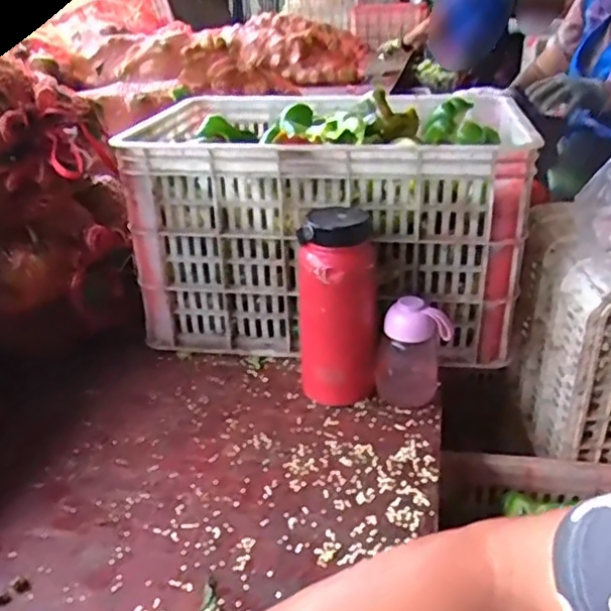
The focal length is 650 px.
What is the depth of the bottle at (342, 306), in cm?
75.4
